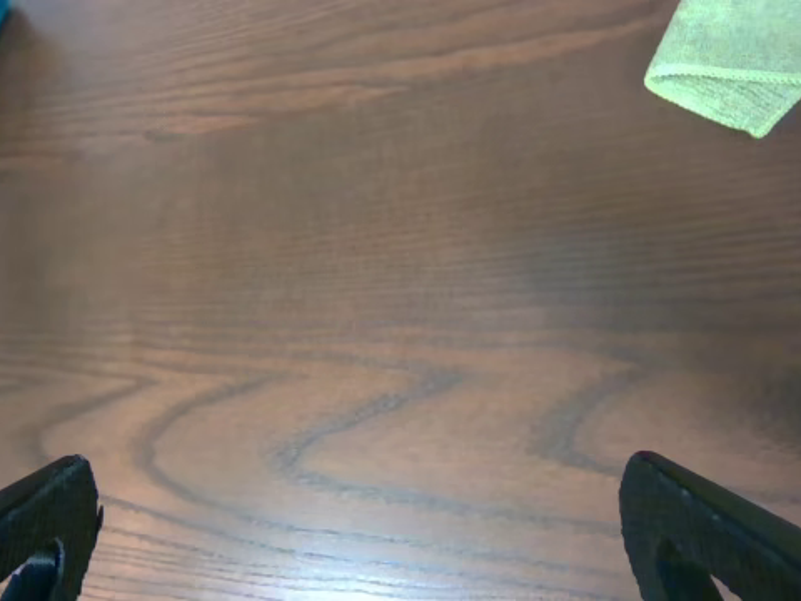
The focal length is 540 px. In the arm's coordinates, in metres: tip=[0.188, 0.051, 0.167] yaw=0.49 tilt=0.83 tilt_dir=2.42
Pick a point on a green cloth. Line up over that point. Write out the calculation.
Green cloth: at (750, 50)
Spot straight below the gripper: (490, 490)
Gap right in the image ≈ 0.141 m
Gap up in the image ≈ 0.203 m
Image right, in the arm's axes = (cos(yaw), sin(yaw)) = (cos(0.49), sin(0.49)) = (0.882, 0.471)
Image up, in the arm's axes = (-sin(yaw), cos(yaw)) = (-0.471, 0.882)
Move = gap right * image right + gap up * image up = 0.141 * (0.882, 0.471) + 0.203 * (-0.471, 0.882) = (0.029, 0.245) m
New position = tip + move = (0.188, 0.051) + (0.029, 0.245) = (0.217, 0.296) m
Distance to move = sqrt(0.029^2 + 0.245^2) = 0.247 m
Lined up to begin with (within 0.02 m)? 0.247 >= 0.02, so no
